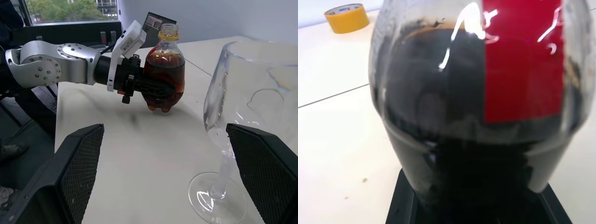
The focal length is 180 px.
depth reading for the point at <73, 53> (cm) = 28.5
measured distance the point at <127, 128> to the point at <73, 53> (cm) = 14.8
extra camera distance the point at <59, 130> compared to the point at <273, 65> (cm) = 19.6
depth at the point at <127, 128> (cm) = 31.0
estimated depth of the point at <66, 109> (cm) = 35.5
straight-line distance the point at <59, 130> to the point at <273, 65> (cm) = 30.6
camera depth of the point at <111, 134> (cm) = 29.9
